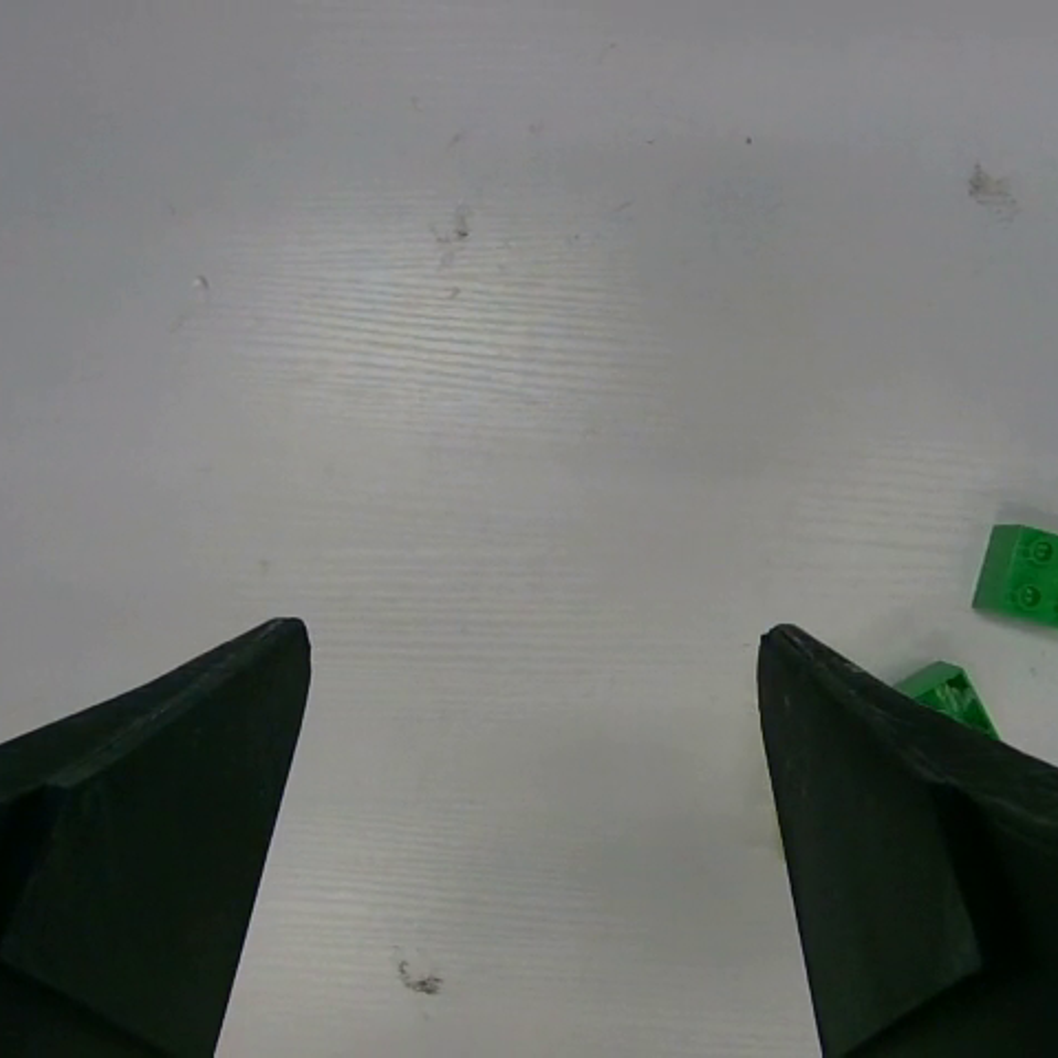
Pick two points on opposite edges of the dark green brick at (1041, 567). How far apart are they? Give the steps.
Actual size ≈ 3.0 cm
Edges: (1027, 620), (1050, 535)
Apparent size = sqrt((1050 - 1027)^2 + (620 - 535)^2) = 88 px
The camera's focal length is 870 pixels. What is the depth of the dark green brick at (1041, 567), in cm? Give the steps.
Distance from the camera = focal length * actual size / apparent size = 870 * 3.0 / 88 = 29.7 cm
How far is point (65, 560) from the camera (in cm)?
31.2
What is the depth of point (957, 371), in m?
0.312
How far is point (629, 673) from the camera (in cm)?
31.2
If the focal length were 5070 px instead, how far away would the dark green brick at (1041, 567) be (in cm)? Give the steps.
Distance from the camera = focal length * actual size / apparent size = 5070 * 3.0 / 88 = 172.8 cm
